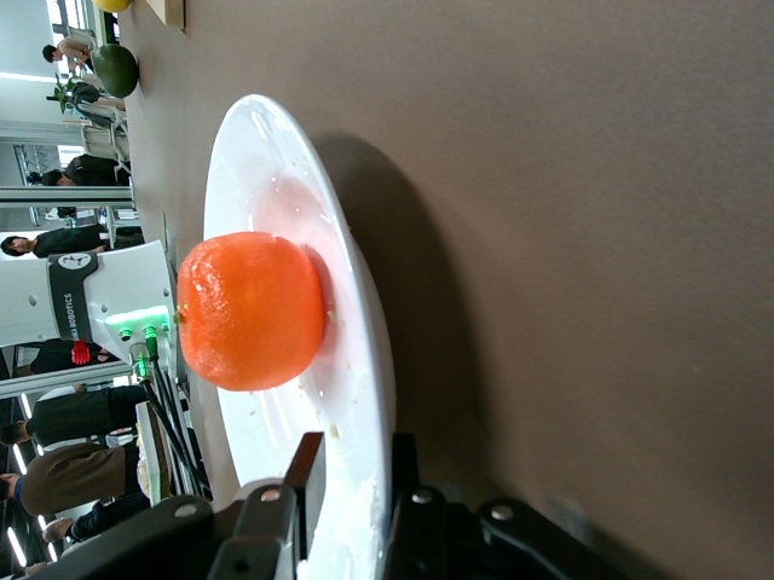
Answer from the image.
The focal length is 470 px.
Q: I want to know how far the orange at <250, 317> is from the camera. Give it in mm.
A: About 174 mm.
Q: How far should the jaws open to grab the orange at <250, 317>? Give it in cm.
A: About 5.6 cm.
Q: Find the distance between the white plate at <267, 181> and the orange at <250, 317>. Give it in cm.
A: About 7.0 cm.
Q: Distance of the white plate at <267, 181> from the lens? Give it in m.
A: About 0.210 m.
